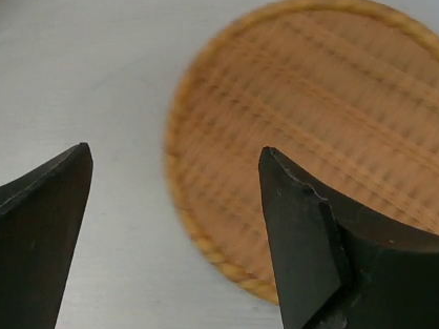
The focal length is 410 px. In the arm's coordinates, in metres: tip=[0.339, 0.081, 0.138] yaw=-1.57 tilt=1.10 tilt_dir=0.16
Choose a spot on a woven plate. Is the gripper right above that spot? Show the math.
Woven plate: at (333, 148)
Where the gripper would land: (232, 170)
Gap right in the image ≈ 0.059 m
Gap up in the image ≈ 0.013 m
Image right, in the arm's axes = (cos(yaw), sin(yaw)) = (cos(-1.57), sin(-1.57)) = (0.001, -1.000)
Image up, in the arm's axes = (-sin(yaw), cos(yaw)) = (1.000, 0.001)
Move = gap right × image right + gap up × image up = 0.059 × (0.001, -1.000) + 0.013 × (1.000, 0.001) = (0.013, -0.059) m
New position = tip + move = (0.339, 0.081) + (0.013, -0.059) = (0.352, 0.022) m
Length of the move = √(0.013² + (-0.059)²) = 0.060 m
Lined up (within 0.02 m)? 0.060 ≥ 0.02, so no
